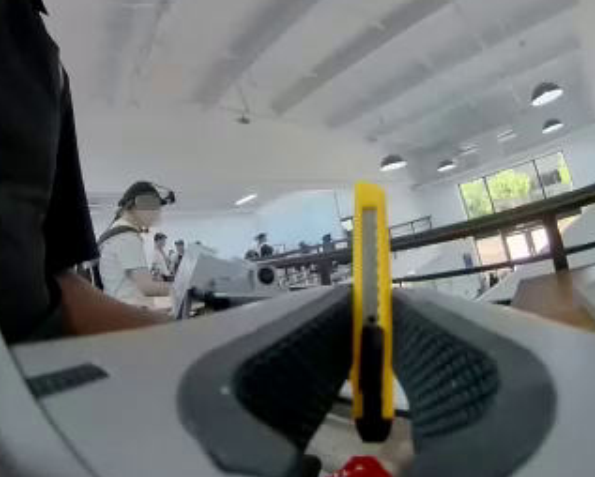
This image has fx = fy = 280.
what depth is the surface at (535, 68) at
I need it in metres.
3.35 m

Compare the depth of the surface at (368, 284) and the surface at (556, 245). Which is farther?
the surface at (556, 245)

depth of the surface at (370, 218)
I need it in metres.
0.11 m

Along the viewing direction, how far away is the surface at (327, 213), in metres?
5.92 m

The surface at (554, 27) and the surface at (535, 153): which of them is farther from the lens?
the surface at (535, 153)

